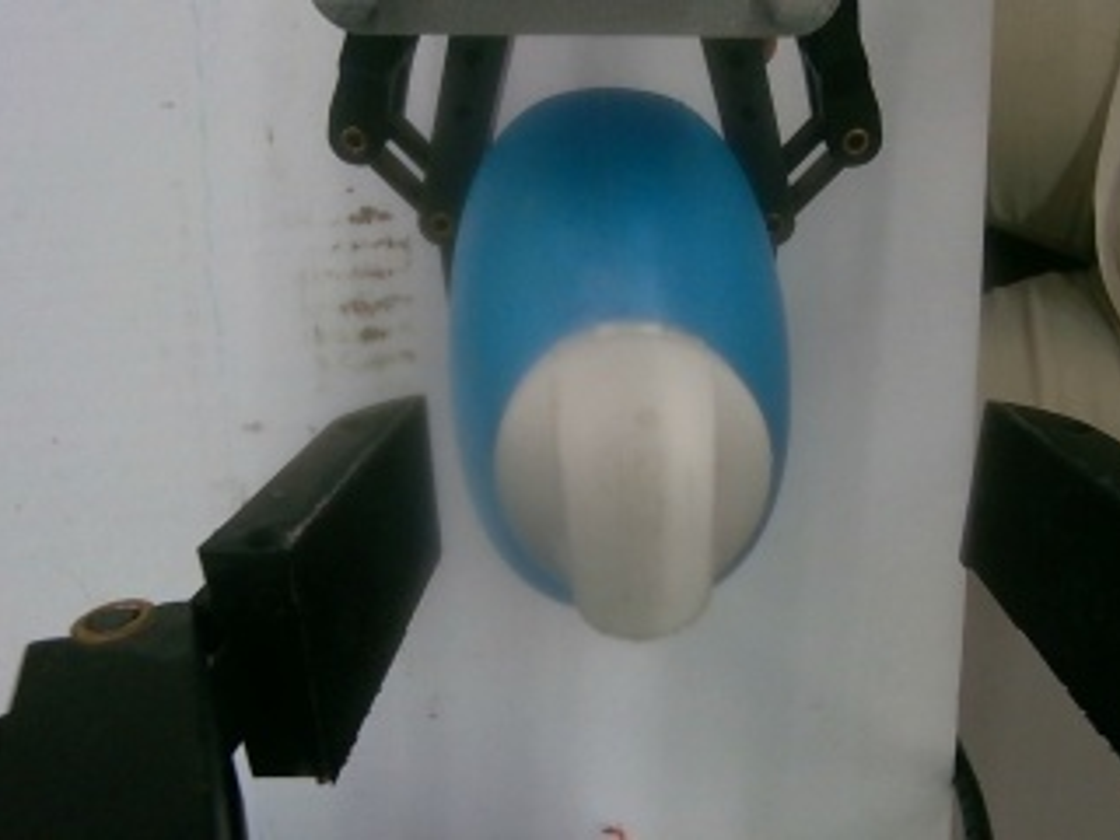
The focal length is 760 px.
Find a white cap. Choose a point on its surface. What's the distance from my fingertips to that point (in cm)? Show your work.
Where the fingertips would meet: pixel (692, 471), depth ≈ 11.4 cm
White cap: pixel (635, 439), depth ≈ 8.4 cm
Ahead = object depth - fingertip depth = 8.4 - 11.4 = -3.0 cm
Right of the fingertips ≈ -0.9 cm
Down from the fingertips ≈ -0.5 cm
Total distance = sqrt(ahead^2 + right^2 + down^2) = sqrt((-3.0)^2 + (-0.9)^2 + (-0.5)^2) = 3.2 cm
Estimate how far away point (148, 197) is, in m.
0.288
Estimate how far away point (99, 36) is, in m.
0.280
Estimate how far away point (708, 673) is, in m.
0.315
